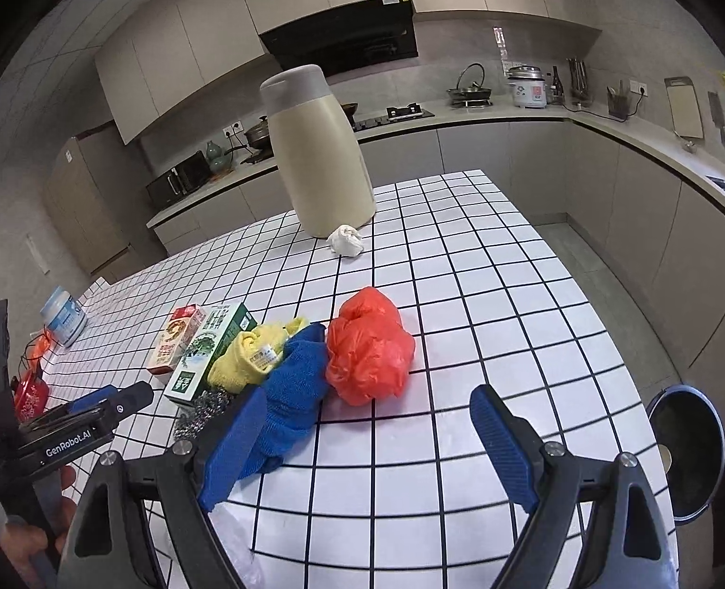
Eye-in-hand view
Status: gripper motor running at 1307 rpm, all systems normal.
Q: Camera-to-spot at pixel (235,319) range (millimeters)?
A: 301 mm
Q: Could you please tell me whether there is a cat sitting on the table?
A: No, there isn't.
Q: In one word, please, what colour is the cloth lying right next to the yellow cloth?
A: Blue
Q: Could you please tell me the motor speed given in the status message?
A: 1307 rpm
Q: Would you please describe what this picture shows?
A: A gripper reaches over a table with a black-and-white grid pattern in a kitchen, with cloths, boxes, a crumpled red bag and a tall cream container on it.
